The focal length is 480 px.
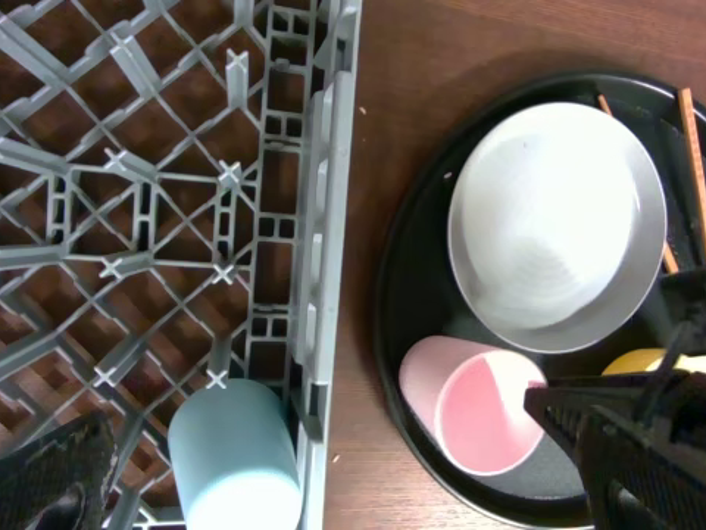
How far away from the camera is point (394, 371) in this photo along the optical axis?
13.81 inches

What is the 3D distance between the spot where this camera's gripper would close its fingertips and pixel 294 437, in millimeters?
208

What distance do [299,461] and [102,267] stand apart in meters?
0.17

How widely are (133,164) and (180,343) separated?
0.395 ft

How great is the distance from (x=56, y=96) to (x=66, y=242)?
0.296 ft

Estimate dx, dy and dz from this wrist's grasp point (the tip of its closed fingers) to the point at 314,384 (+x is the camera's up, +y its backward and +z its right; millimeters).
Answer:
(-30, -160, -19)

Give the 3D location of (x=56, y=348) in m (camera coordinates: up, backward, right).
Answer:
(-0.051, -0.289, -0.181)

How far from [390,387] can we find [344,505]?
0.335ft

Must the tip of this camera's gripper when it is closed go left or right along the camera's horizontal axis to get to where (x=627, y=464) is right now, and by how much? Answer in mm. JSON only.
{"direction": "right", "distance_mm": 48}

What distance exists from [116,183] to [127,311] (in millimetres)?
81

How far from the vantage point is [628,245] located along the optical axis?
15.29 inches

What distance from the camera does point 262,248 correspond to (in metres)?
0.32

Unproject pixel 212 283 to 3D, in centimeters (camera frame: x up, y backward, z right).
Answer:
(-1.2, -31.2, -9.2)

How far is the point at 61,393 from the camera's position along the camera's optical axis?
30.0 cm

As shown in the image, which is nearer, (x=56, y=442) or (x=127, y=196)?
(x=56, y=442)

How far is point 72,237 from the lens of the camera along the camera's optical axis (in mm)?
291

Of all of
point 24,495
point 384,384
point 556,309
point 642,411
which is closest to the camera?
point 24,495

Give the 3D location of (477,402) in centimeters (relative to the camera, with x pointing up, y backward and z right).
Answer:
(-8.3, -28.7, 7.5)

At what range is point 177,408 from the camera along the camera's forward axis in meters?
0.32

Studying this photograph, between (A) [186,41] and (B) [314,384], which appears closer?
(B) [314,384]

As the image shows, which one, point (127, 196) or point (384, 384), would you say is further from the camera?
point (384, 384)

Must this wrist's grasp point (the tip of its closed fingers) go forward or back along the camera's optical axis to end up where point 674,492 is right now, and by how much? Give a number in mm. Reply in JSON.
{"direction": "back", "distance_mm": 26}

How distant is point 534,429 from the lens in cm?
29.3

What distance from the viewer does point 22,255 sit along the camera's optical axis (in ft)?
0.85

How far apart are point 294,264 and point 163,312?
3.57 inches

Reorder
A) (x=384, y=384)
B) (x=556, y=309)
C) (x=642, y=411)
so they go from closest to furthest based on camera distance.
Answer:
(x=642, y=411) < (x=384, y=384) < (x=556, y=309)

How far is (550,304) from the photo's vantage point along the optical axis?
37.9 centimetres
